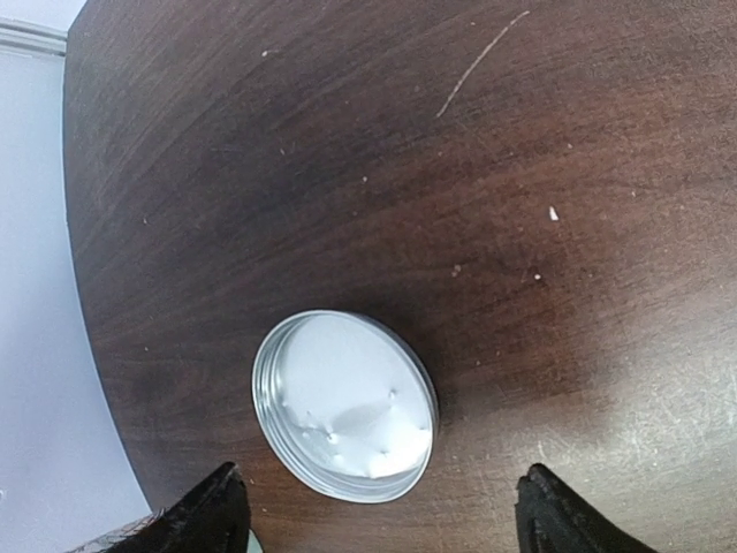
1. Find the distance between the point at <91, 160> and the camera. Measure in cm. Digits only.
25.5
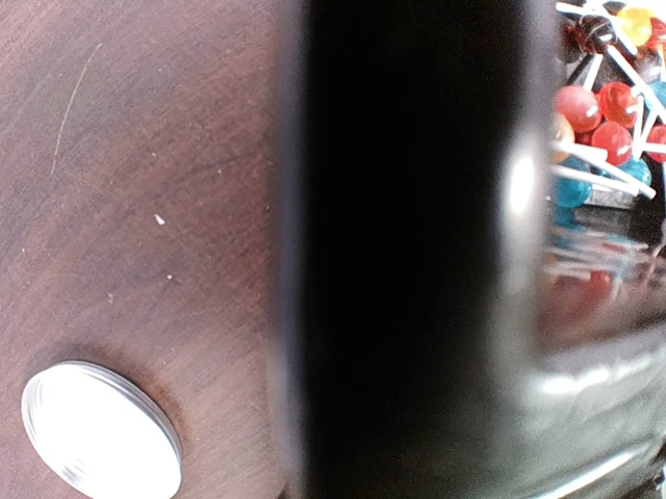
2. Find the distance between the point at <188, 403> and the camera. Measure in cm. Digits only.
13.3
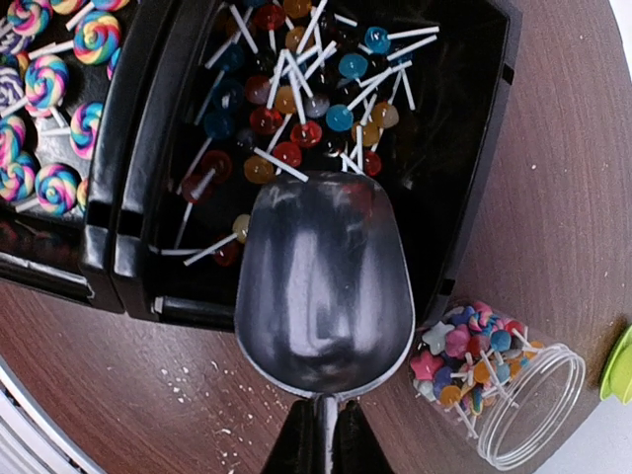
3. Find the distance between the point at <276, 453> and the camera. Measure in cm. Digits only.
6.4
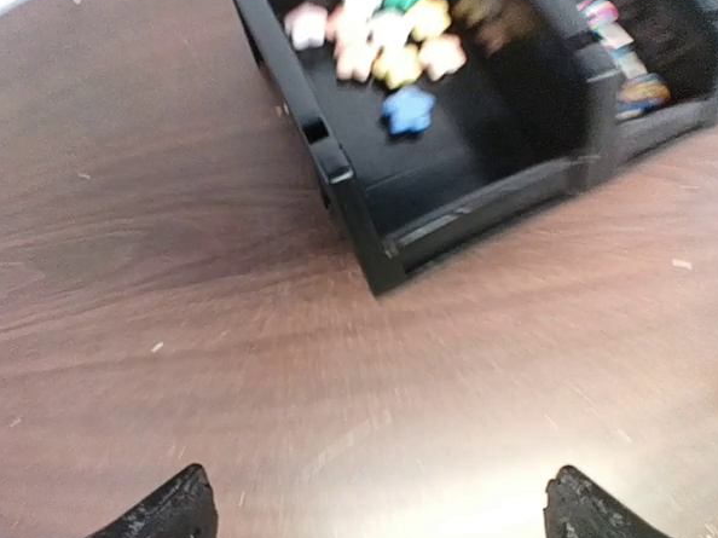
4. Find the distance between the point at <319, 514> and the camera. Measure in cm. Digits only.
18.7
